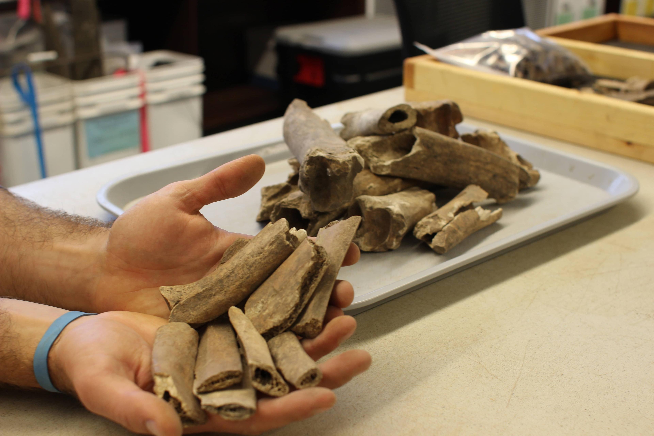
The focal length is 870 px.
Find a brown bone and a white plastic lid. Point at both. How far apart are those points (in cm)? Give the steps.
Brown bone: at (441, 161), depth ≈ 74.1 cm
White plastic lid: at (344, 34), depth ≈ 142.6 cm
Difference in the image plane ≈ 26.3 cm
Depth difference = 142.6 − 74.1 = 68.5 cm
Distance = √(difference in the image plane² + depth difference²) = √(26.3² + 68.5²) = 73.4 cm
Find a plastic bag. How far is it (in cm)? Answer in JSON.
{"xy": [516, 56], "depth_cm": 99.7}
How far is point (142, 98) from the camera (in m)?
1.221
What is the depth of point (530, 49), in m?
1.003
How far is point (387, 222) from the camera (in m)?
0.713
